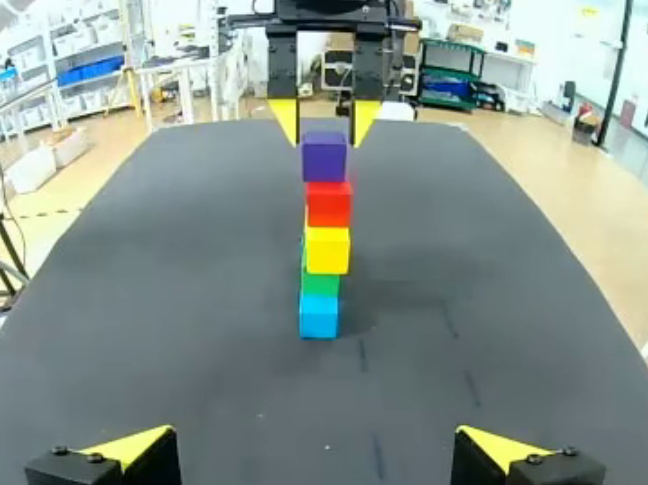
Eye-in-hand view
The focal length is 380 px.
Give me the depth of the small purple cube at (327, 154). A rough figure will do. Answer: 26 cm
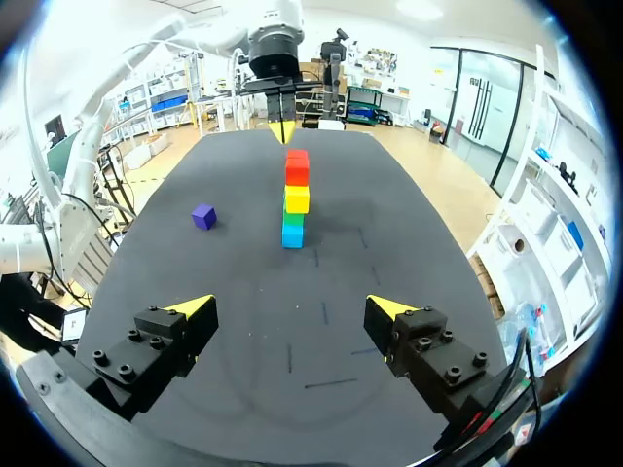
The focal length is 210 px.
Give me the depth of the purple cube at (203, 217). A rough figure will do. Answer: 32 cm
